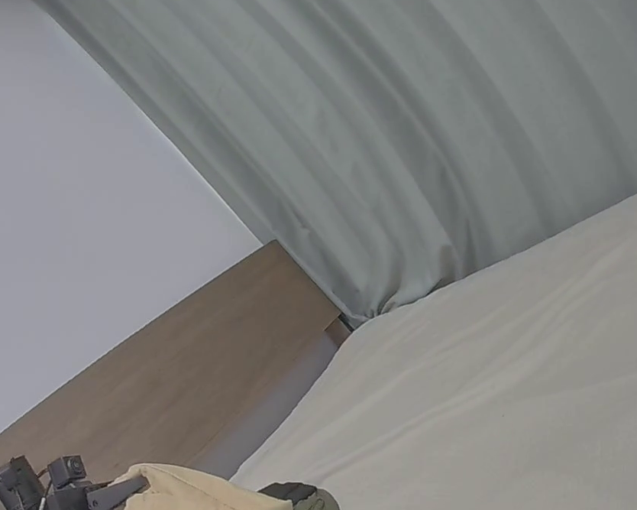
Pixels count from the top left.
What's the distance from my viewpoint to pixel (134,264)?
1.23 metres
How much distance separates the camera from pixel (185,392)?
1.04 metres
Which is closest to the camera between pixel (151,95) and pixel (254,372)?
pixel (254,372)
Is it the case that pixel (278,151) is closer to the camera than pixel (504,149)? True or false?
false
